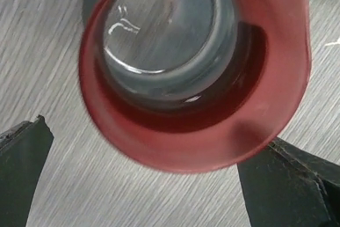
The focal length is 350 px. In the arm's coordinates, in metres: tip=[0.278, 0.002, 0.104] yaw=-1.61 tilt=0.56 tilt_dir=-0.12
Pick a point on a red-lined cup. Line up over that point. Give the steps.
Red-lined cup: pixel (191, 53)
Going straight down, the gripper lands at: (135, 75)
Offset right in the picture ≈ 0.038 m
Offset up in the picture ≈ 0.015 m
Picture right, in the arm's axes = (cos(yaw), sin(yaw)) = (cos(-1.61), sin(-1.61)) = (-0.039, -0.999)
Picture up, in the arm's axes = (-sin(yaw), cos(yaw)) = (0.999, -0.039)
Move = offset right * picture right + offset up * picture up = 0.038 * (-0.039, -0.999) + 0.015 * (0.999, -0.039) = (0.014, -0.039) m
Target = tip + move = (0.278, 0.002) + (0.014, -0.039) = (0.292, -0.037) m
Length of the move = sqrt(0.014^2 + (-0.039)^2) = 0.041 m
Lined up already (within 0.02 m)? 0.041 >= 0.02, so no
